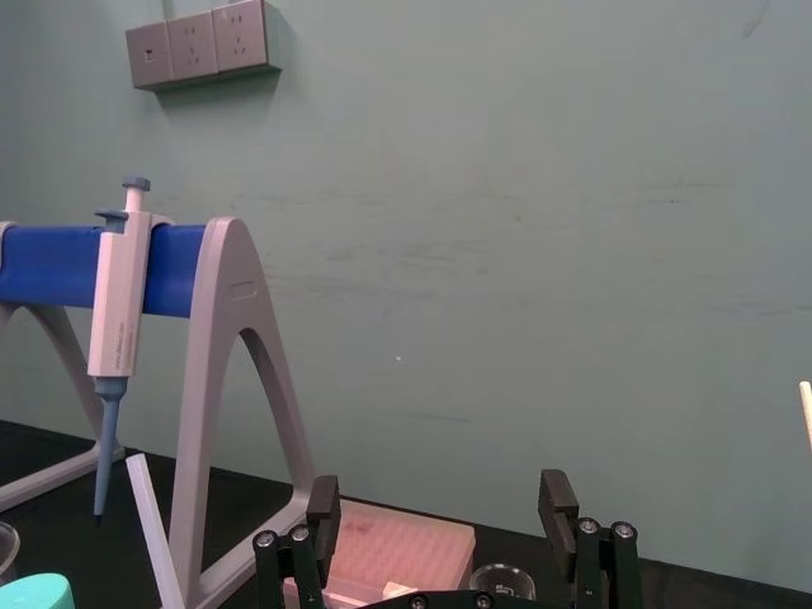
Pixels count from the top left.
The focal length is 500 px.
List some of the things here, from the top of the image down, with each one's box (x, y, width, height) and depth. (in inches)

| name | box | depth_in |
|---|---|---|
| wall power socket | [126, 0, 156, 91] | 27.9 |
| white pipette | [88, 178, 76, 347] | 13.8 |
| pipette stand | [128, 218, 187, 391] | 13.7 |
| pipette stand | [0, 302, 103, 211] | 19.9 |
| white plastic stick | [126, 453, 59, 156] | 7.5 |
| pink pipette tip box | [284, 500, 192, 109] | 13.0 |
| clear plastic cup | [469, 563, 66, 37] | 12.5 |

